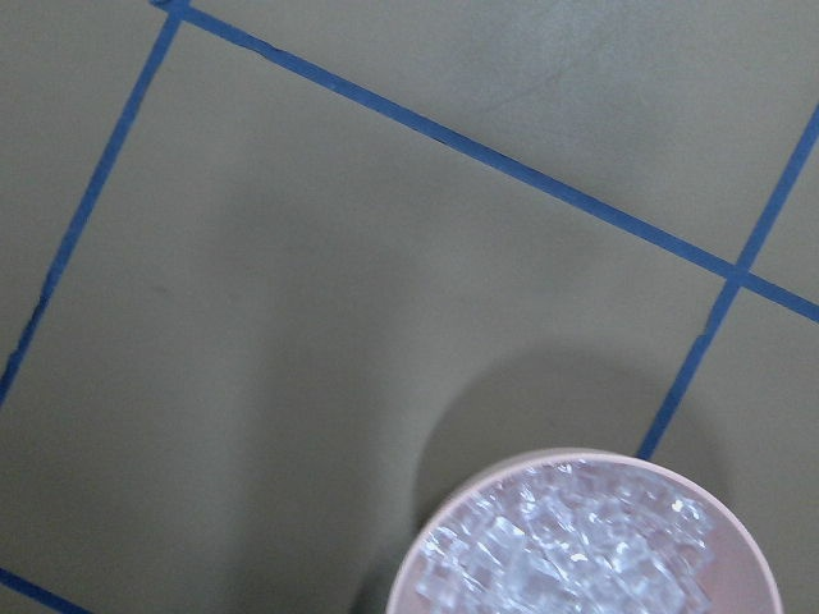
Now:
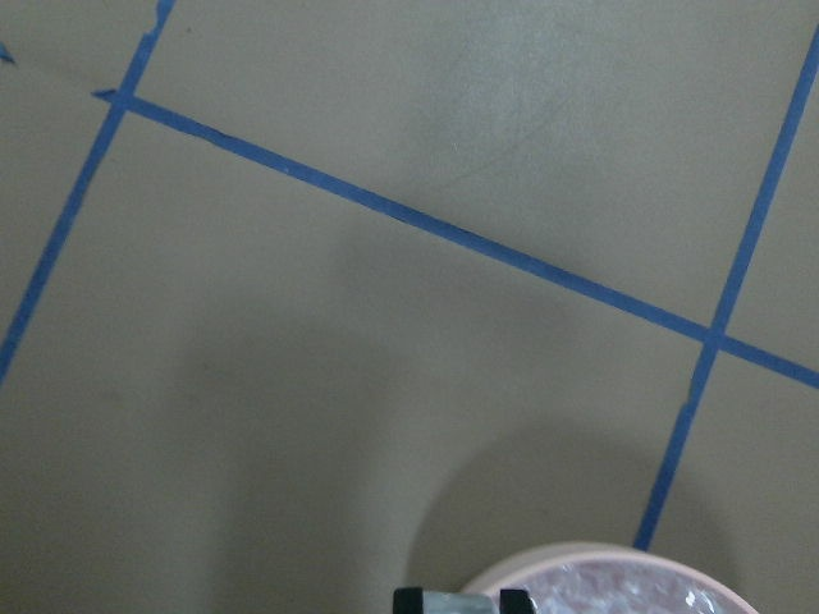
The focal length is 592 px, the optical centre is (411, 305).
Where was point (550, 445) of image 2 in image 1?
[567, 365]
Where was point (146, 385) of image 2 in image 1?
[197, 284]
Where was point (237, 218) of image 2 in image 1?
[284, 131]
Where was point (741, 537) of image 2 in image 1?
[739, 463]
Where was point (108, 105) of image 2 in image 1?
[165, 14]
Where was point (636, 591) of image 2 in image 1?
[628, 494]
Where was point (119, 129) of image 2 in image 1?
[175, 37]
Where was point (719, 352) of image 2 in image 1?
[741, 289]
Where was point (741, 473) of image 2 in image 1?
[747, 405]
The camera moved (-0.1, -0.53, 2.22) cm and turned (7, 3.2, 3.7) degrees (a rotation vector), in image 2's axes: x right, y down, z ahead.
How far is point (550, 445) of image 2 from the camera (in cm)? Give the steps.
Same point in image 1: (567, 365)
Lens distortion: small
Without the rotation = (567, 365) rotated by (-7, -3.2, -3.7) degrees = (541, 429)
Shift in y = 429 - 445 = -16 px
Pixels from centre = 429 - 305 = 124 px
Depth = (focal length × move down - pixels from centre × move ahead) / shift = (592 × (-0.53) - 124 × 2.22) / (-16) = (-313.76 - 275.28) / (-16) = -589.04 / (-16) = 36.8 cm
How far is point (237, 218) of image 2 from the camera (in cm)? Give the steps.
Same point in image 1: (284, 131)
Lens distortion: small
Without the rotation = (284, 131) rotated by (-7, -3.2, -3.7) degrees = (244, 215)
Shift in x = 244 - 237 = 7 px, too small to triangulate
Estimated depth ≈ 37.0 cm
